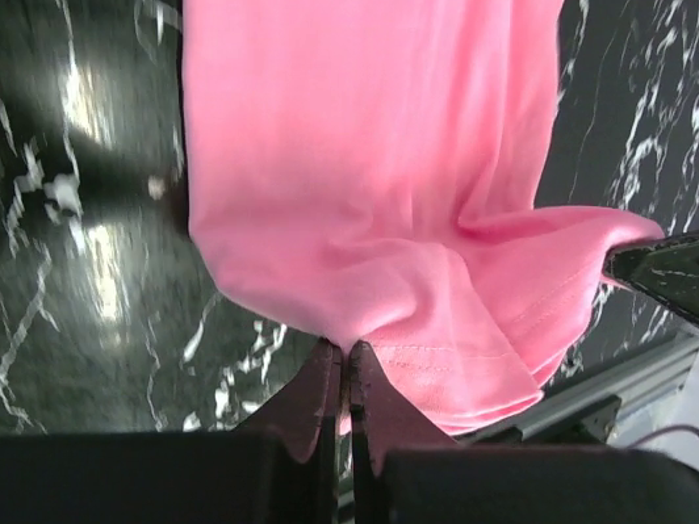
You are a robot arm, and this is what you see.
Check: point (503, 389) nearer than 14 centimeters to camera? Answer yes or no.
no
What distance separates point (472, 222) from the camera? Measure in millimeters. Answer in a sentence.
The camera is separated from point (472, 222) by 260 millimeters.
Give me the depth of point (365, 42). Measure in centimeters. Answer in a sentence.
The depth of point (365, 42) is 21.6 centimeters.
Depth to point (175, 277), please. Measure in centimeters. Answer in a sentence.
From the viewpoint of this photo, point (175, 277) is 21.5 centimeters away.
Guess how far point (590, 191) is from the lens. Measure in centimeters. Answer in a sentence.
The distance between the lens and point (590, 191) is 37.8 centimeters.
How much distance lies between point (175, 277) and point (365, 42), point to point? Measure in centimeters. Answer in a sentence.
The segment joining point (175, 277) and point (365, 42) has a length of 12.6 centimeters.
